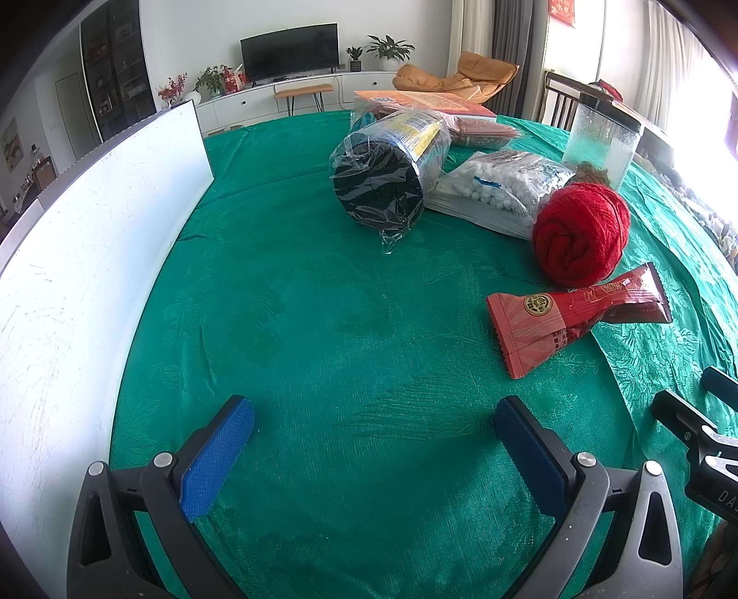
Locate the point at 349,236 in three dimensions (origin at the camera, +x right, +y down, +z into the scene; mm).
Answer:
(-15, -52, 176)

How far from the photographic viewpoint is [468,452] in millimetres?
99

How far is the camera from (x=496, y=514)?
8.2 centimetres

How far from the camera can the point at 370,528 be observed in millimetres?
83

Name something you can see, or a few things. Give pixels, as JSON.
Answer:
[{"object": "film-wrapped dark roll", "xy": [383, 185]}]

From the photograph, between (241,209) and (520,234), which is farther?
(241,209)

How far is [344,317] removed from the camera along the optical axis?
0.139 m

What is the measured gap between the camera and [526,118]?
1.773 m

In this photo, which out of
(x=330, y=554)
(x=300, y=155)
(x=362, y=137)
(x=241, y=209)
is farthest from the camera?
(x=300, y=155)

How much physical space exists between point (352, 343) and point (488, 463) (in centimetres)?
8.0

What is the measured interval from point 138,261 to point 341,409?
0.163 m

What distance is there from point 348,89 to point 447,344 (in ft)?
9.046

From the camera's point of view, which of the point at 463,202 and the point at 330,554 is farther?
the point at 463,202

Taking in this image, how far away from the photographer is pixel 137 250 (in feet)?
0.449

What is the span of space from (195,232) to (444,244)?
0.190 m

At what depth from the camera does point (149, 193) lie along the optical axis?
5.58 inches

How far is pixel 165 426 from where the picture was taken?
10.1 centimetres

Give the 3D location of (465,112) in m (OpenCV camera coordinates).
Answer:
(0.143, -0.316, 0.339)
